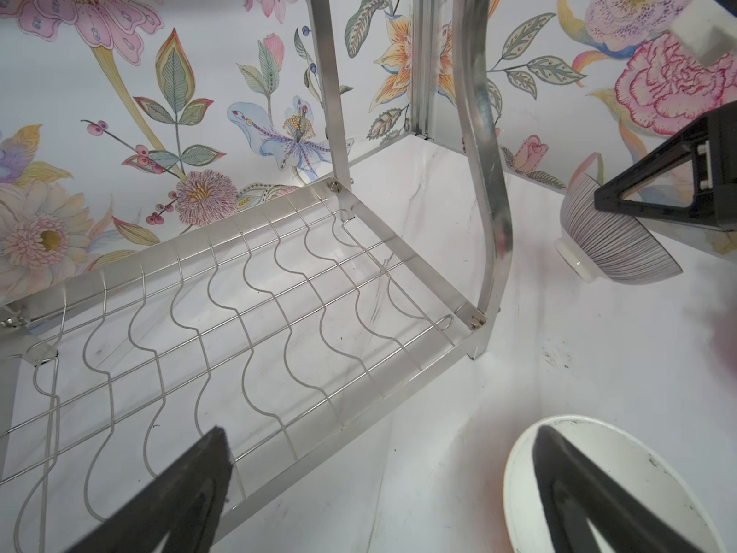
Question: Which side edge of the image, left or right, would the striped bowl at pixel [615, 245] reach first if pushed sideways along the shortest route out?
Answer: right

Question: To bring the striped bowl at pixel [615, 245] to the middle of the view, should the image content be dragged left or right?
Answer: left

